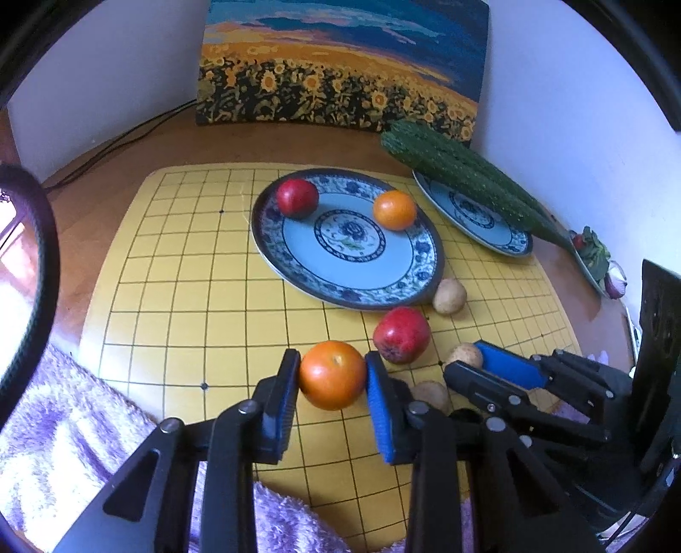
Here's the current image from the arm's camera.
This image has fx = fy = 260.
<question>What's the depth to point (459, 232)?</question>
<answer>I'd say 10 inches.</answer>
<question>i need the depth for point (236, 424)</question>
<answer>3 inches or so.</answer>
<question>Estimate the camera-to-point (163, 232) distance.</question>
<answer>About 7 inches from the camera.</answer>
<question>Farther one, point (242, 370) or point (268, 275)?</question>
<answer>Point (268, 275) is farther.</answer>
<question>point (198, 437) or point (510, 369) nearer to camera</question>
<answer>Closer: point (198, 437)</answer>
